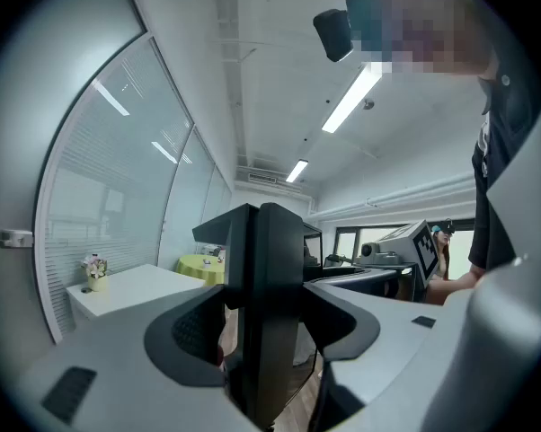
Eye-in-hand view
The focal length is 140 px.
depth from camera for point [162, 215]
1.13 m.

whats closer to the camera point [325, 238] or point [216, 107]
Point [216, 107].

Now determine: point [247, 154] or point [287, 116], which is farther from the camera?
Point [247, 154].

